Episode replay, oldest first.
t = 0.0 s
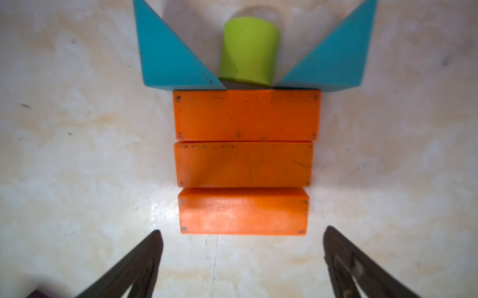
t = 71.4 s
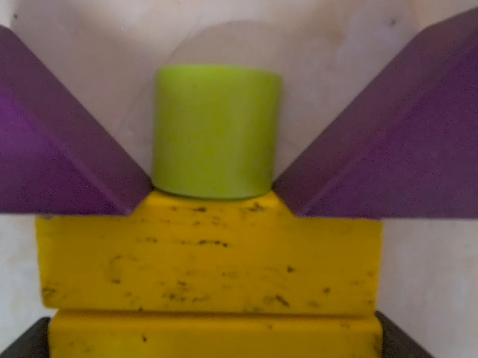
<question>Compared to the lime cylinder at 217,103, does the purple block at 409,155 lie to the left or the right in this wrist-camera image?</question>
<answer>right</answer>
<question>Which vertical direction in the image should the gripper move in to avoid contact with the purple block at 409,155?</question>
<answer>down</answer>
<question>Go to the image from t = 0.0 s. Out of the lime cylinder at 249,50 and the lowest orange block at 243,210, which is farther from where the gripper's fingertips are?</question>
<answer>lime cylinder</answer>
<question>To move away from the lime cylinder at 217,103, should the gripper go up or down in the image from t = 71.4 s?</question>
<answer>down</answer>
